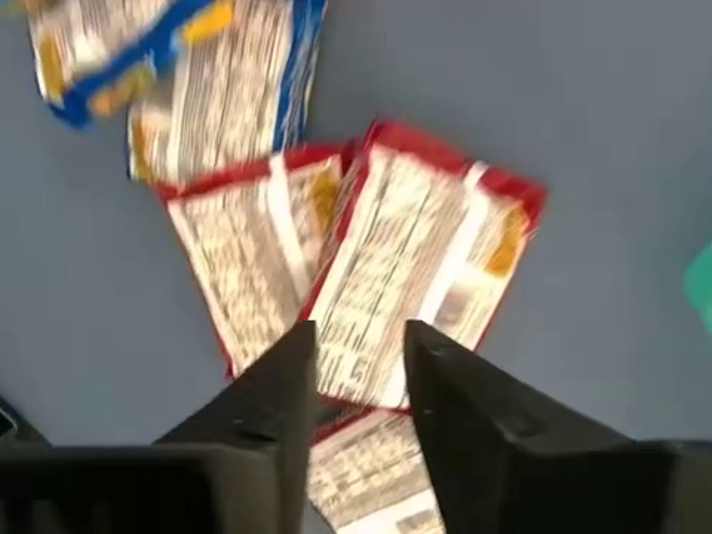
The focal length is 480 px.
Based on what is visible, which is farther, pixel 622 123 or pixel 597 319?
pixel 597 319

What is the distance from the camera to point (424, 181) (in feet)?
0.716

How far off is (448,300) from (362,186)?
0.071 metres

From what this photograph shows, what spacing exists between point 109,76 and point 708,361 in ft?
1.126

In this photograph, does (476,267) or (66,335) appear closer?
(476,267)

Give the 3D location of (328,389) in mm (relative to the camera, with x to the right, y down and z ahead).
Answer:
(-14, 60, 236)

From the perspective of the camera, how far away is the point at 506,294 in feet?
0.917

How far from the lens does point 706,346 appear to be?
26.9 cm

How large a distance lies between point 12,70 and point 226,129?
0.164 meters

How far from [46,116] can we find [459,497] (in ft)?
1.091

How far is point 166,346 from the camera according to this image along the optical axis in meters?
0.330

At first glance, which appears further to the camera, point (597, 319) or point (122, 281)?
point (122, 281)

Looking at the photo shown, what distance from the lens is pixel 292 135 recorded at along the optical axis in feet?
0.811

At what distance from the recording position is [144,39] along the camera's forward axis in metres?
0.211

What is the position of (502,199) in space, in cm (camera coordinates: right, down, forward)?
(6.9, -3.2, 23.4)

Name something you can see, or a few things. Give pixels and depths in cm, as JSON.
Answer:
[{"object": "maroon packets", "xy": [358, 275], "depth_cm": 22.2}]

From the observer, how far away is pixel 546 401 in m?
0.071

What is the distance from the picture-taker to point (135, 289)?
321 millimetres
